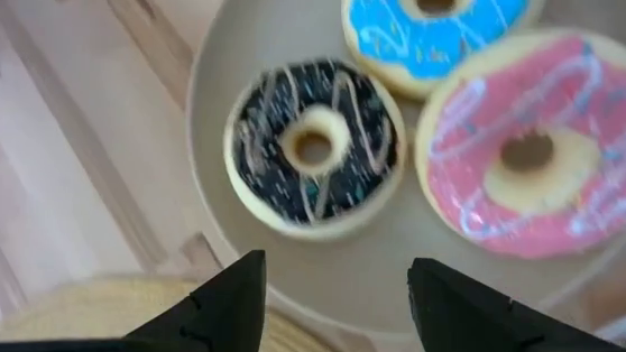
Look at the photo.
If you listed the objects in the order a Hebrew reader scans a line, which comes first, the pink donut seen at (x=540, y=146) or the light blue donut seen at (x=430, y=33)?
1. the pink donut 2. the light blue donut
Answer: 1
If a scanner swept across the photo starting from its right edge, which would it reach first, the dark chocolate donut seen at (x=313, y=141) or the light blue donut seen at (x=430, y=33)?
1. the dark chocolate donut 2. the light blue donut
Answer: 2
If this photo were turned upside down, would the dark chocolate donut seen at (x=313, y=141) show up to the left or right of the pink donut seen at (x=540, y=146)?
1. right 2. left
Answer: 1
